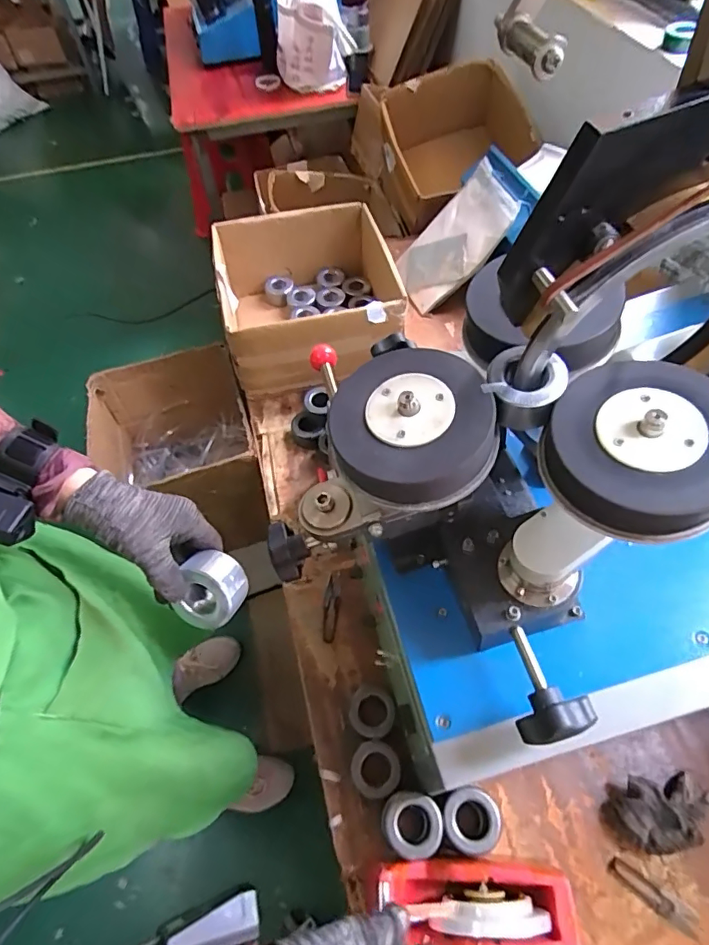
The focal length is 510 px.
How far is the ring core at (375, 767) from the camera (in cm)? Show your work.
Opposite edges: (375, 741), (375, 801)
Actual span ~ 7.3 cm
Span in pixels = 801 - 741 = 60 px
Distance = focal length * actual span / span in pixels = 510 * 7.3 / 60 = 62.0 cm
